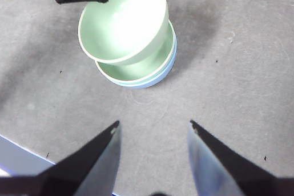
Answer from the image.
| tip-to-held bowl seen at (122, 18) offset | Left 1.9 inches / up 0.5 inches / forward 11.4 inches. |
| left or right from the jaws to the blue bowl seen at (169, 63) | Right. |
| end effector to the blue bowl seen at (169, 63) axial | 10.2 inches. |
